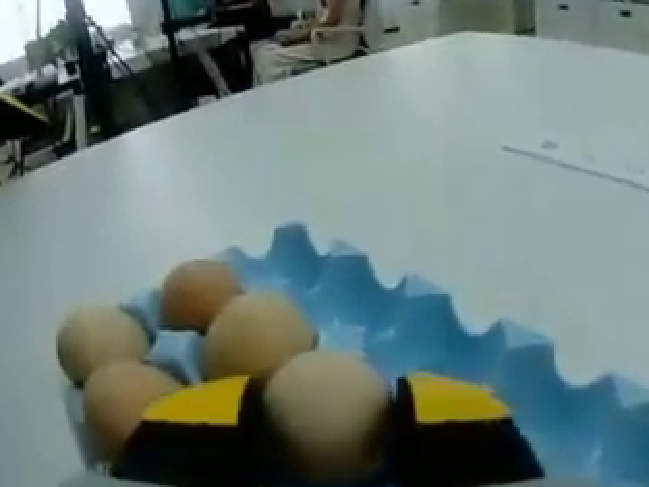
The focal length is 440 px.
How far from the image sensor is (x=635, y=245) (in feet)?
0.70

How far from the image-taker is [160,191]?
1.223 ft

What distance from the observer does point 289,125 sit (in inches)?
18.94

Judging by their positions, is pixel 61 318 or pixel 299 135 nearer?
pixel 61 318

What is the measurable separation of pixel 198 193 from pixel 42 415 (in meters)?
0.23

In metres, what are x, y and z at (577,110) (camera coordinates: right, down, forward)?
(0.283, -0.138, 0.408)

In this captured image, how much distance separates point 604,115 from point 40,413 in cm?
54.0

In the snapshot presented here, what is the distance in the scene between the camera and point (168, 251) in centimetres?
28.7

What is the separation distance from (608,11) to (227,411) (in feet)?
8.36

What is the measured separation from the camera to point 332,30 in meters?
1.85

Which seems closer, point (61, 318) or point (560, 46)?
point (61, 318)

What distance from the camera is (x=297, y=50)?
198.6cm

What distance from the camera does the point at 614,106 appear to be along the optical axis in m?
0.40

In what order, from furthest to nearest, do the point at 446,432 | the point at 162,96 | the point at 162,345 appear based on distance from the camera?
the point at 162,96, the point at 162,345, the point at 446,432

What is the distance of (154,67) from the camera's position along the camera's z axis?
1809mm

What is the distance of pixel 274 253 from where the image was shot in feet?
0.77

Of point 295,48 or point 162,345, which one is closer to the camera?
point 162,345

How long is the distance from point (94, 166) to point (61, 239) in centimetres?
17.4

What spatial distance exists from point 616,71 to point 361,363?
66.9cm

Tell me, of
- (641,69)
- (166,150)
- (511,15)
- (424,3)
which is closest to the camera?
(166,150)

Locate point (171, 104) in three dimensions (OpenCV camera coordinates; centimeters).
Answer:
(-75.0, -65.5, 193.7)

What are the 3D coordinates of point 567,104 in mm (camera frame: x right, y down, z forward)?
(281, -151, 426)

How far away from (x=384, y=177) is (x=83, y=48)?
627 millimetres
